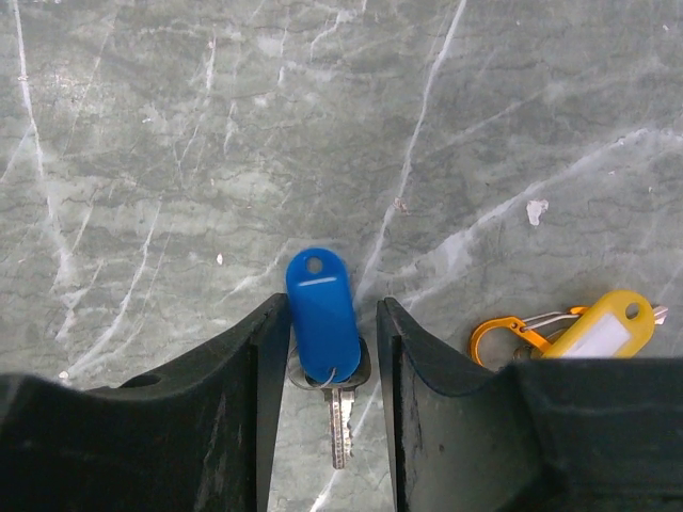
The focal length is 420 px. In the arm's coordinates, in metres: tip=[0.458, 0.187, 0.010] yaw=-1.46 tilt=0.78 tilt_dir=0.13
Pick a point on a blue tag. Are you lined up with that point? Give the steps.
Blue tag: at (323, 319)
Spot straight below the gripper: (340, 300)
Offset right in the picture ≈ -0.006 m
Offset up in the picture ≈ -0.004 m
Picture right, in the arm's axes = (cos(yaw), sin(yaw)) = (cos(-1.46), sin(-1.46)) = (0.111, -0.994)
Picture up, in the arm's axes = (-sin(yaw), cos(yaw)) = (0.994, 0.111)
Move = offset right × picture right + offset up × picture up = -0.006 × (0.111, -0.994) + (-0.004) × (0.994, 0.111) = (-0.005, 0.006) m
New position = tip + move = (0.458, 0.187) + (-0.005, 0.006) = (0.453, 0.193) m
Distance to move = √((-0.005)² + 0.006²) = 0.008 m
Lined up (within 0.02 m)? 0.008 < 0.02, so yes
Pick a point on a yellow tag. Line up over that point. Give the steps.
Yellow tag: at (615, 328)
Spot straight below the gripper: (340, 300)
Offset right in the picture ≈ 0.095 m
Offset up in the picture ≈ -0.009 m
Picture right, in the arm's axes = (cos(yaw), sin(yaw)) = (cos(-1.46), sin(-1.46)) = (0.111, -0.994)
Picture up, in the arm's axes = (-sin(yaw), cos(yaw)) = (0.994, 0.111)
Move = offset right × picture right + offset up × picture up = 0.095 × (0.111, -0.994) + (-0.009) × (0.994, 0.111) = (0.002, -0.095) m
New position = tip + move = (0.458, 0.187) + (0.002, -0.095) = (0.460, 0.092) m
Distance to move = √(0.002² + (-0.095)²) = 0.095 m
Already lined up (within 0.02 m)? 0.095 ≥ 0.02, so no
